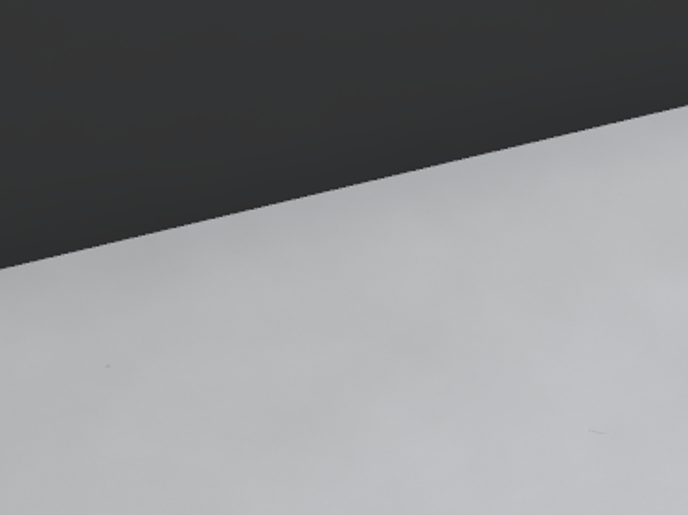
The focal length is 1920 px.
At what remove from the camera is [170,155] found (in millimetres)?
695

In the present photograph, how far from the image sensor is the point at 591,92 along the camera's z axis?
734 millimetres

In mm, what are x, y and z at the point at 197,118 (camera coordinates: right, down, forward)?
(-52, -49, 686)

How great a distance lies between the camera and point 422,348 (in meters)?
0.680

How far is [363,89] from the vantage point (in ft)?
2.292

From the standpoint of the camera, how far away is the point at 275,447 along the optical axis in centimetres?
65.4

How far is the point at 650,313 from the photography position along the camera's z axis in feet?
2.250

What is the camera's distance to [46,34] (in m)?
0.640

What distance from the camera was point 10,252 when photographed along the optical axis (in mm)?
709

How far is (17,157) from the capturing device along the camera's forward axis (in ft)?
2.216
